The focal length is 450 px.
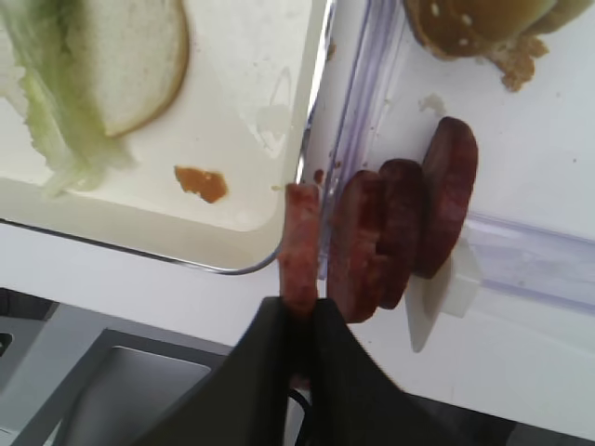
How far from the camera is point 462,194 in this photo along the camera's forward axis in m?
0.15

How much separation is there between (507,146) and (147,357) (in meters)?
0.41

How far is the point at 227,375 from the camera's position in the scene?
8.1 cm

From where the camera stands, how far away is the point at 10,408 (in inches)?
16.38

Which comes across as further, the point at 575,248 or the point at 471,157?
the point at 575,248

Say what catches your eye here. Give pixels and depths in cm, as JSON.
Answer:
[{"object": "pinkish meat patty", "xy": [302, 245], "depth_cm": 11.6}, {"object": "cream tray", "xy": [252, 84], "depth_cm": 19.2}, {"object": "orange scrap", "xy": [200, 182], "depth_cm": 21.2}]

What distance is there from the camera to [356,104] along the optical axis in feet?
0.63

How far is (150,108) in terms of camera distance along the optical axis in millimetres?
191

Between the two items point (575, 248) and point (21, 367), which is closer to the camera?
point (575, 248)

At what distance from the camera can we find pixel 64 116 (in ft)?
0.59

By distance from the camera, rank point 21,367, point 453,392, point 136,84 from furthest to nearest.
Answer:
point 21,367 > point 453,392 > point 136,84

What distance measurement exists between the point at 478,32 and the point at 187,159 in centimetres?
14.0

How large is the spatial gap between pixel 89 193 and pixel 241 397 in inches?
7.12

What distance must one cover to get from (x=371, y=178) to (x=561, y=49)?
0.09 m

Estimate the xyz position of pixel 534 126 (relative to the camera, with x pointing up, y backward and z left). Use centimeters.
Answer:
(3.3, -18.5, -9.5)

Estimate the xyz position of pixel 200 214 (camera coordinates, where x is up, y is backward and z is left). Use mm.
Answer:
(-3, -219, 48)

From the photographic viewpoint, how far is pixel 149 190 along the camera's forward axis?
21.8 cm

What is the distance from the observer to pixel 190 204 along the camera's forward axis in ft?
0.72
